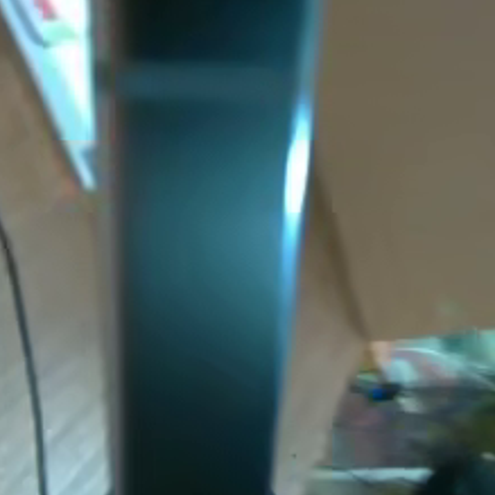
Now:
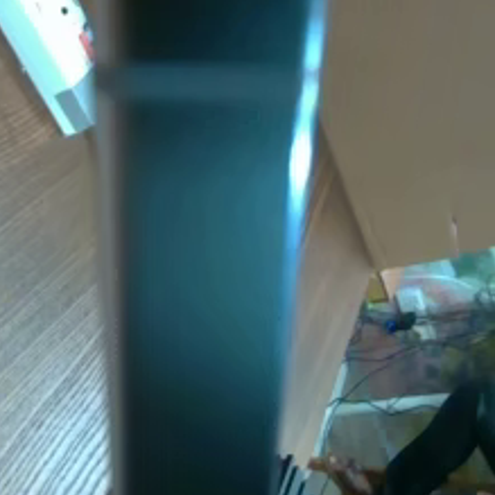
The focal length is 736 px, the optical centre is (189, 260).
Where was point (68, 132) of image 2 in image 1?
[89, 186]
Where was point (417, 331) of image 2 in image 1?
[400, 402]
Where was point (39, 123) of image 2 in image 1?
[63, 176]
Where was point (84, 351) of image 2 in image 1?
[85, 400]
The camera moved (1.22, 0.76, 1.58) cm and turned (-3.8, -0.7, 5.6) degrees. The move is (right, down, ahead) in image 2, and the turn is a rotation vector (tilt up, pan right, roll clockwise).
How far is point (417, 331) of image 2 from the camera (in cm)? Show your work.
Same point in image 1: (400, 402)
Lens distortion: small
With the camera's turn undone = (400, 402) rotated by (3.8, 0.7, -5.6) degrees = (418, 331)
Shift in x = 418 - 417 = 1 px, too small to triangulate
Depth ≈ 255.9 cm
